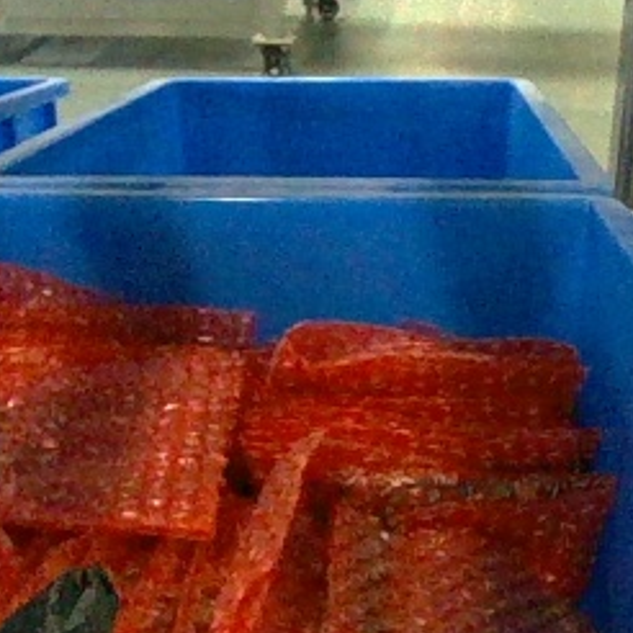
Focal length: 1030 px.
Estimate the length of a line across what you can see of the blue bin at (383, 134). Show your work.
Physical size ≈ 34.7 cm
Opposite edges: (50, 132), (575, 136)
Apparent size = √((575 - 50)² + (136 - 132)²) = 525 px
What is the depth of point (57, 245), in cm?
51.0
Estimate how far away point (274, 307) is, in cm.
52.8
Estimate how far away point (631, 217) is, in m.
0.48
